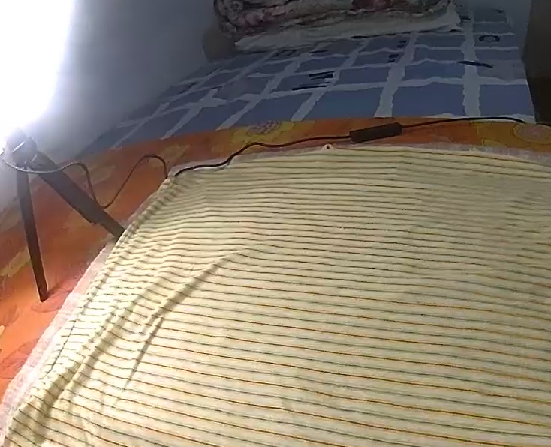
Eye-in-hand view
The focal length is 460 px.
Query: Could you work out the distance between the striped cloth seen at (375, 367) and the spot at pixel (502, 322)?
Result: 0.099 meters
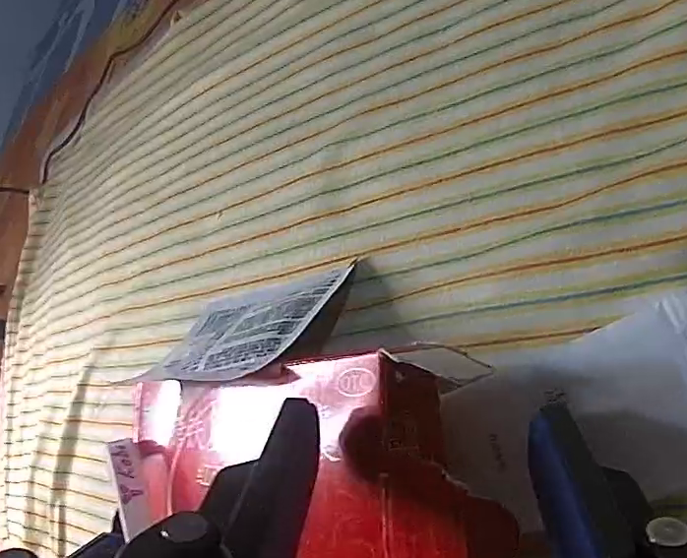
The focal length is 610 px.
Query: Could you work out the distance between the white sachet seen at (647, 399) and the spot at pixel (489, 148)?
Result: 0.087 meters
